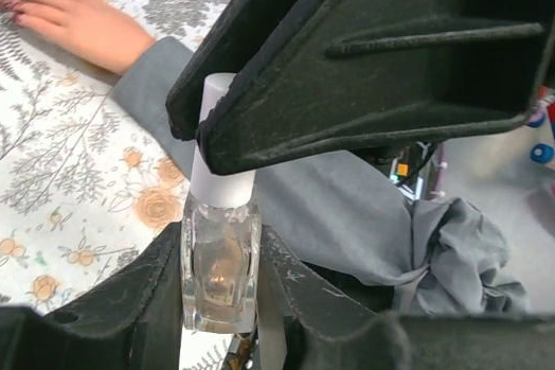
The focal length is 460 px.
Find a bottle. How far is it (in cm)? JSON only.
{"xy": [219, 224], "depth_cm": 11.3}
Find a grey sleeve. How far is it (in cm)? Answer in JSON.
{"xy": [425, 248], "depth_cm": 39.5}
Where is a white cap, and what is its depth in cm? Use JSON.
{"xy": [222, 192], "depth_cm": 11.0}
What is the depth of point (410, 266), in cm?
40.7
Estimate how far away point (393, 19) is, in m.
0.10
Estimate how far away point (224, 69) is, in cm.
11.2
